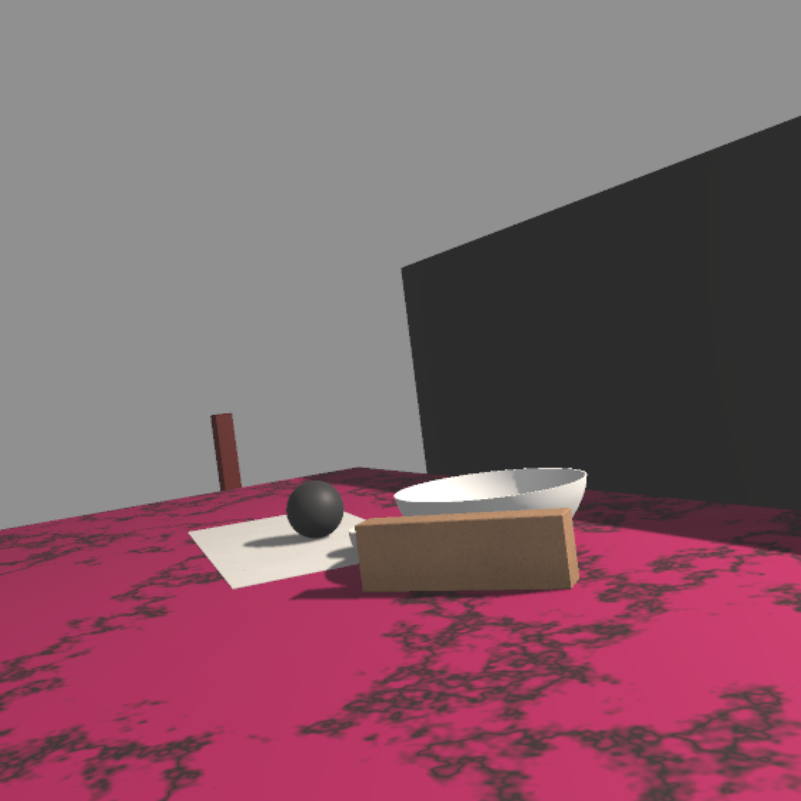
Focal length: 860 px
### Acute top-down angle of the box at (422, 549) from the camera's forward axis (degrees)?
around 66°

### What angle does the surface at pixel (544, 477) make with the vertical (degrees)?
around 16°

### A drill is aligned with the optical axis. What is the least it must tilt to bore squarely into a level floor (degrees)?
around 88°

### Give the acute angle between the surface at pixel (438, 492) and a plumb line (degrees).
around 20°

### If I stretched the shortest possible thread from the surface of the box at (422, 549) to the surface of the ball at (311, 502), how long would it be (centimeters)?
around 23.4 centimetres

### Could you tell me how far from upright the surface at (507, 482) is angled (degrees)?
around 20°

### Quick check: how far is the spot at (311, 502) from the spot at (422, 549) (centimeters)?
around 30.0 centimetres

